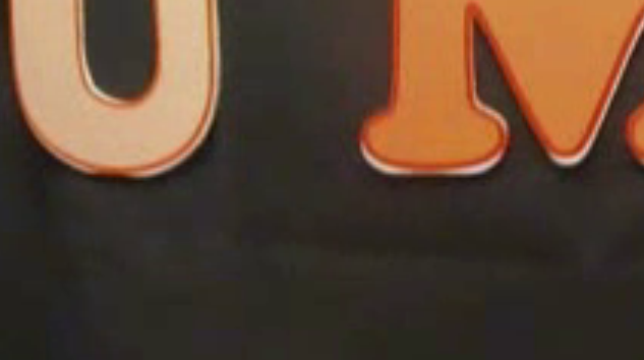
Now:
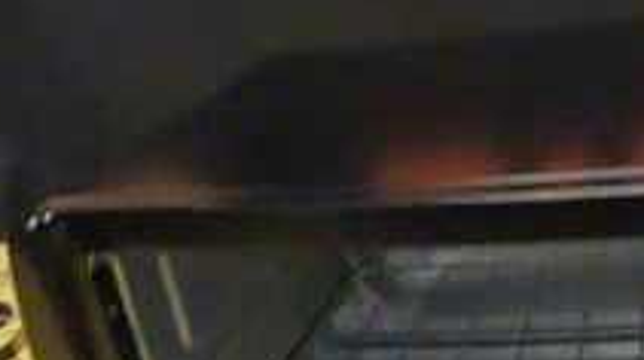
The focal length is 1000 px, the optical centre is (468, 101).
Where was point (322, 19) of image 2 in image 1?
out of view
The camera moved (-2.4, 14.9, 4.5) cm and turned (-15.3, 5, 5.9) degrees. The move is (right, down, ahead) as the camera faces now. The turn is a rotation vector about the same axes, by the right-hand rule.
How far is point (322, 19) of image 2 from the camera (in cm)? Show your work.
Match in image 1: out of view, so can't triangulate
Depth by eye ≈ 73.2 cm
